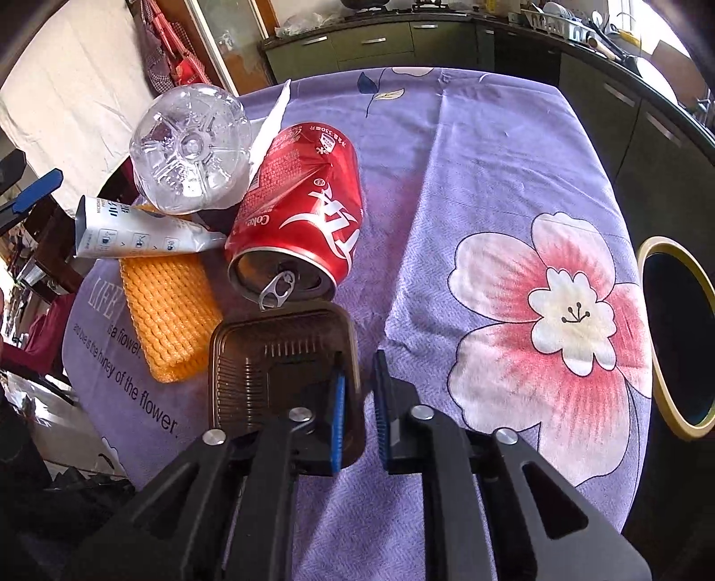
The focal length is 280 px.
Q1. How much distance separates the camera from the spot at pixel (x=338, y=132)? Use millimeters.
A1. 158 mm

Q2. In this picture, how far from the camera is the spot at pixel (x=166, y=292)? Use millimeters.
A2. 134 mm

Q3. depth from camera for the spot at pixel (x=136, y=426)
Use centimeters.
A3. 13.8 cm

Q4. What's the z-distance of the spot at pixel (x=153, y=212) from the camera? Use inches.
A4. 4.7 in

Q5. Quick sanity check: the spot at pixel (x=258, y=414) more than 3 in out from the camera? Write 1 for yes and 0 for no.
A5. 1

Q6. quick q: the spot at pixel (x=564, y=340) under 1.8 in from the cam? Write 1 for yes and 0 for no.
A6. 0

